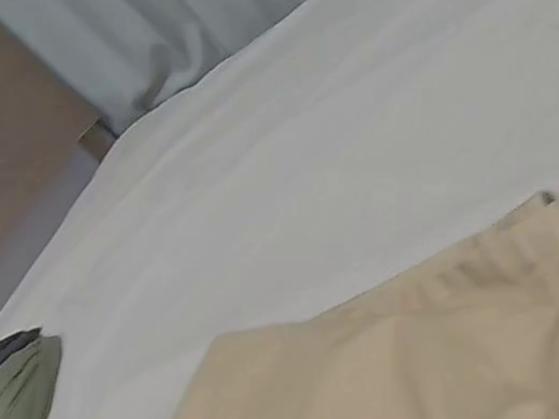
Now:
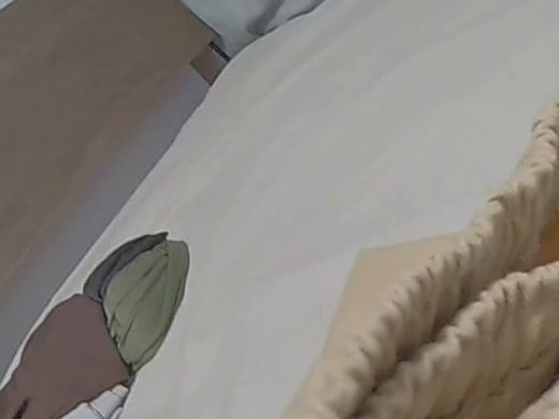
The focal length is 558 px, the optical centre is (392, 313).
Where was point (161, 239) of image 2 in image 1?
[34, 335]
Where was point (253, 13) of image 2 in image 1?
[138, 89]
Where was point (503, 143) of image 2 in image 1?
[358, 220]
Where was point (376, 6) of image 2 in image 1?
[253, 77]
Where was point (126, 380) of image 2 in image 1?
out of view
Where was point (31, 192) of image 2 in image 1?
out of view
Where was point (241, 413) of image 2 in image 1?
out of view
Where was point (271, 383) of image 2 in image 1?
out of view
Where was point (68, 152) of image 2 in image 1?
out of view
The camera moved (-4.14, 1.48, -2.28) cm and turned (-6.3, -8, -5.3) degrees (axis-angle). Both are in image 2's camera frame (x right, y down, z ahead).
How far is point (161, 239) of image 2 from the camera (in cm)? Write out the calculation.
Match in image 1: (34, 335)
Lens distortion: too large to triangulate
Estimated depth ≈ 62.6 cm
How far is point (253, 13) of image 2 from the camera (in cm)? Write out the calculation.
Match in image 1: (138, 89)
Lens distortion: too large to triangulate
Estimated depth ≈ 124.9 cm
